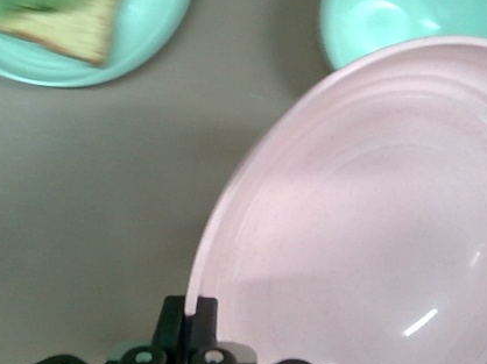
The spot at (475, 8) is 0.04 meters above the work surface.
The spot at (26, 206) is 0.00 meters above the work surface.
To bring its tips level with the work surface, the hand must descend 0.21 meters.
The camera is 0.37 meters above the work surface.
